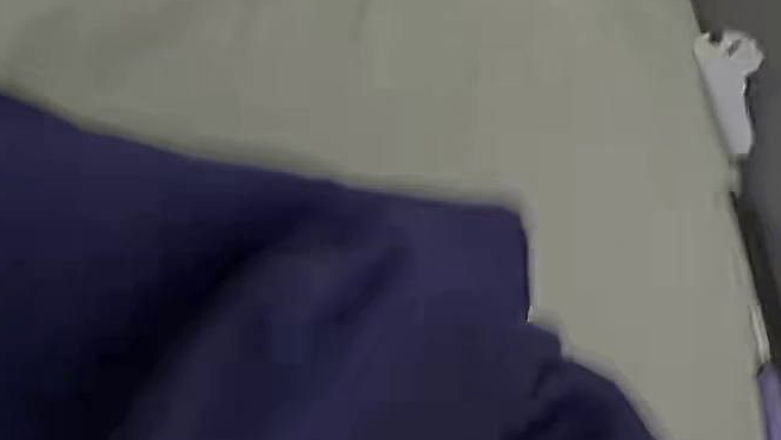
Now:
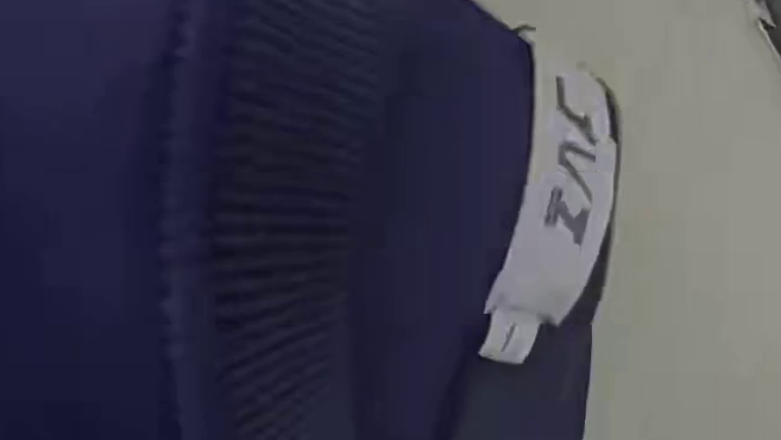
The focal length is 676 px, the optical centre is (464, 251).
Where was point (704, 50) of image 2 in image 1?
[672, 229]
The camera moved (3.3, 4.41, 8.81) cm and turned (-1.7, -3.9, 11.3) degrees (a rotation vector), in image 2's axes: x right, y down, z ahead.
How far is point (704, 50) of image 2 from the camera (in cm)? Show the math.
Same point in image 1: (672, 229)
Lens distortion: too large to triangulate
Depth by eye ≈ 30.6 cm
